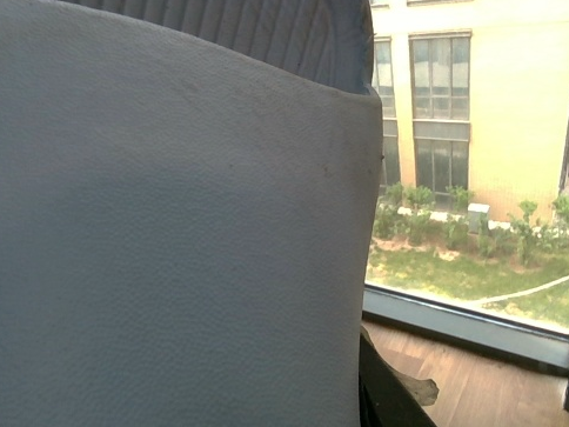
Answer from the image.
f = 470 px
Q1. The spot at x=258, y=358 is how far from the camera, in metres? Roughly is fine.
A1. 0.06

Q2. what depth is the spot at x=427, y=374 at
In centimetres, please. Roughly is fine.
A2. 100

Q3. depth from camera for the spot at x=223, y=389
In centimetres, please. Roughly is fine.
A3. 6

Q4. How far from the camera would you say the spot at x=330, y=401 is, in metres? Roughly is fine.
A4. 0.07

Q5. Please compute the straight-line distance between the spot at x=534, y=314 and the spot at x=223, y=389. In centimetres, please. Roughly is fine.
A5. 108

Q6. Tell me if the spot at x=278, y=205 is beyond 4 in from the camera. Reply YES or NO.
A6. NO

